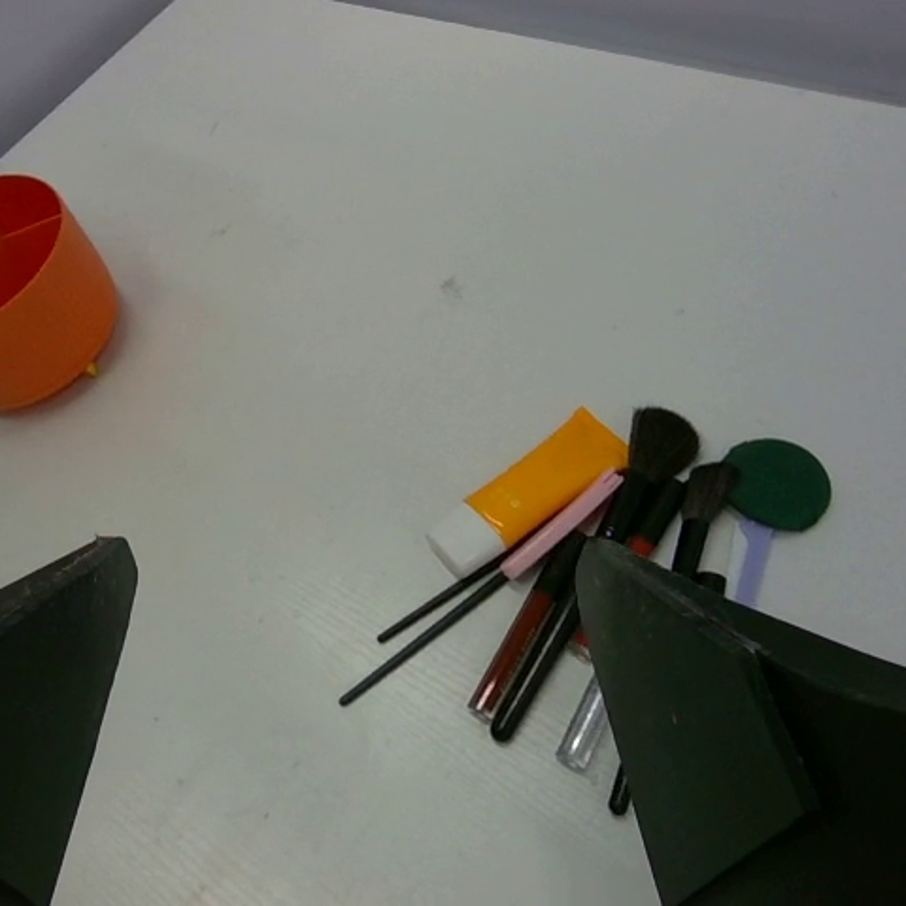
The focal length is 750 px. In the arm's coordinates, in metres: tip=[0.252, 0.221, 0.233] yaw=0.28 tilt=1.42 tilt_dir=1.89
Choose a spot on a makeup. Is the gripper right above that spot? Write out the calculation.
Makeup: pixel (580, 452)
Spot straight below the gripper: (469, 756)
Offset right in the image: about 0.071 m
Offset up in the image: about 0.148 m
Image right, in the arm's axes = (cos(yaw), sin(yaw)) = (cos(0.28), sin(0.28)) = (0.961, 0.276)
Image up, in the arm's axes = (-sin(yaw), cos(yaw)) = (-0.276, 0.961)
Move = offset right * image right + offset up * image up = 0.071 * (0.961, 0.276) + 0.148 * (-0.276, 0.961) = (0.027, 0.162) m
Target = tip + move = (0.252, 0.221) + (0.027, 0.162) = (0.279, 0.383) m
Distance to move = sqrt(0.027^2 + 0.162^2) = 0.164 m
Lined up (within 0.02 m)? 0.164 >= 0.02, so no
